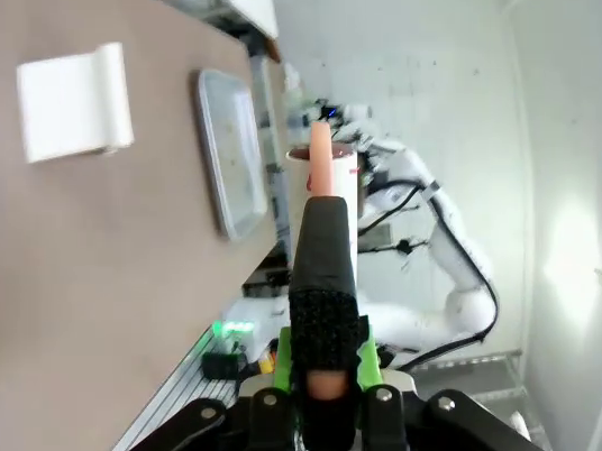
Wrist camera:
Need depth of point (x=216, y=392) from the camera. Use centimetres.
98.7 cm
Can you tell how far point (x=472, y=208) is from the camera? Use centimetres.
366.8 cm
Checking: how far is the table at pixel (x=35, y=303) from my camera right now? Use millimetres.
333 mm
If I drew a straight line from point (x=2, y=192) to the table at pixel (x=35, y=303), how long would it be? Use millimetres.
112 mm
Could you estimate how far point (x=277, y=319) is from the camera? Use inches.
41.8 in
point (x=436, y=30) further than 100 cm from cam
yes
